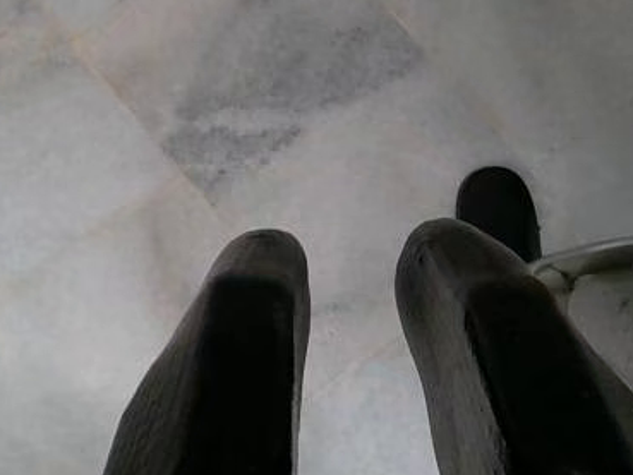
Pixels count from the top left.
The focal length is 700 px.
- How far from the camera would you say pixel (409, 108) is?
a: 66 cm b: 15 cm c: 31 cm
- a
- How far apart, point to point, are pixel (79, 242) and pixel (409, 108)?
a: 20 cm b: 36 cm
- b
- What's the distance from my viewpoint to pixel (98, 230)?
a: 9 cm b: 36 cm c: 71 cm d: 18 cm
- c
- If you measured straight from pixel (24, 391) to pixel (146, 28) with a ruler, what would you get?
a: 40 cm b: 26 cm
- a
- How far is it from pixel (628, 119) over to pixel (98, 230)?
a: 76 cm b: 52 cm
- b
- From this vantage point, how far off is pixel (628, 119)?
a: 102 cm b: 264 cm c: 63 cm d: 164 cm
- c
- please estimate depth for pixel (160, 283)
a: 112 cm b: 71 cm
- b
